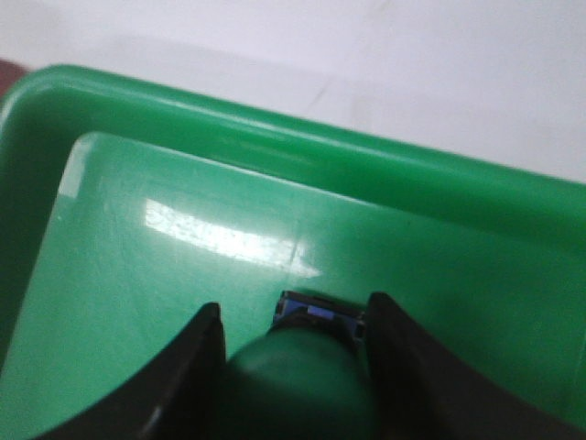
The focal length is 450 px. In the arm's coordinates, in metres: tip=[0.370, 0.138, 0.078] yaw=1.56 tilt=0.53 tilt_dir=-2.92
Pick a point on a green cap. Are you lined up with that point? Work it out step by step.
Green cap: pixel (302, 386)
Where the gripper would land: (301, 333)
Error right in the picture ~ 0.003 m
Error up in the picture ~ -0.008 m
Picture right, in the arm's axes = (cos(yaw), sin(yaw)) = (cos(1.56), sin(1.56)) = (0.011, 1.000)
Picture up, in the arm's axes = (-sin(yaw), cos(yaw)) = (-1.000, 0.011)
Move = error right * picture right + error up * picture up = 0.003 * (0.011, 1.000) + (-0.008) * (-1.000, 0.011) = (0.008, 0.003) m
Goal = tip + move = (0.370, 0.138) + (0.008, 0.003) = (0.378, 0.141) m
Length of the move = sqrt(0.008**2 + 0.003**2) = 0.009 m
Lined up (within 0.02 m)? 0.009 < 0.02, so yes
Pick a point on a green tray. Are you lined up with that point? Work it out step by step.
Green tray: pixel (166, 248)
Where the gripper would land: (301, 333)
Error right in the picture ~ -0.063 m
Error up in the picture ~ 0.027 m
Picture right, in the arm's axes = (cos(yaw), sin(yaw)) = (cos(1.56), sin(1.56)) = (0.011, 1.000)
Picture up, in the arm's axes = (-sin(yaw), cos(yaw)) = (-1.000, 0.011)
Move = error right * picture right + error up * picture up = -0.063 * (0.011, 1.000) + 0.027 * (-1.000, 0.011) = (-0.028, -0.063) m
Goal = tip + move = (0.370, 0.138) + (-0.028, -0.063) = (0.342, 0.075) m
Length of the move = sqrt((-0.028)**2 + (-0.063)**2) = 0.069 m
Lined up (within 0.02 m)? 0.069 >= 0.02, so no
